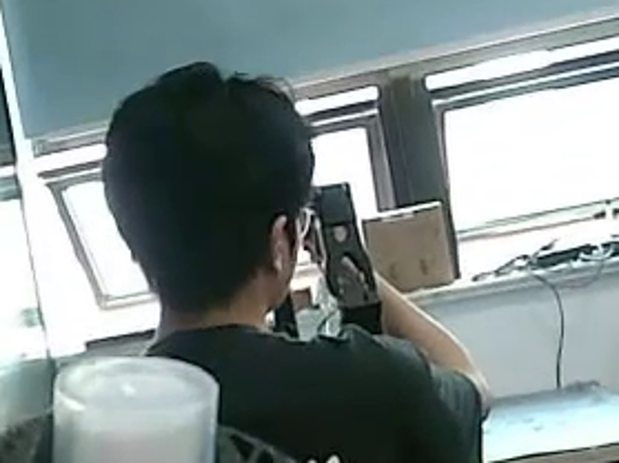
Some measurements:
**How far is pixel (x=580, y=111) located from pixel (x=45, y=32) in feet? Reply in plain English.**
Between pixel (x=580, y=111) and pixel (x=45, y=32), the distance is 3.9 feet.

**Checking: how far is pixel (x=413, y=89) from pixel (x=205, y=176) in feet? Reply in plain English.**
The distance from pixel (x=413, y=89) to pixel (x=205, y=176) is 4.8 feet.

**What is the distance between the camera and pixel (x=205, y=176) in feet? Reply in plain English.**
The camera is separated from pixel (x=205, y=176) by 2.9 feet.

